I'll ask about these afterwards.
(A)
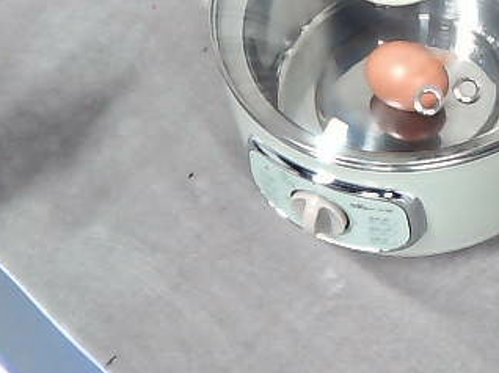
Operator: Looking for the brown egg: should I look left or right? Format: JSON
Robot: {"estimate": "right"}
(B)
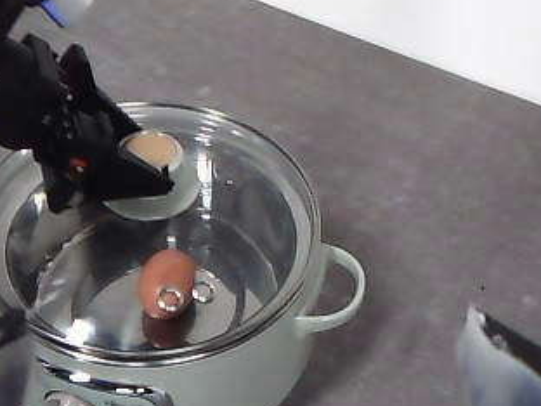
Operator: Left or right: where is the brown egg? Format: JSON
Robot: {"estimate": "left"}
